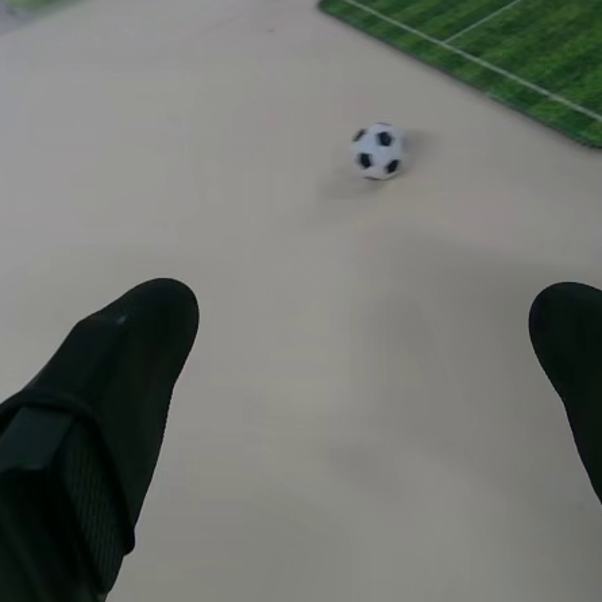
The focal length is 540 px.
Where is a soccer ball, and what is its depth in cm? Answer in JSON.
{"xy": [375, 151], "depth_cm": 22.3}
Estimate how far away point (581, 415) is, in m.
0.088
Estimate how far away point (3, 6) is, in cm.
55.3
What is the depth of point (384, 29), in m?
0.310
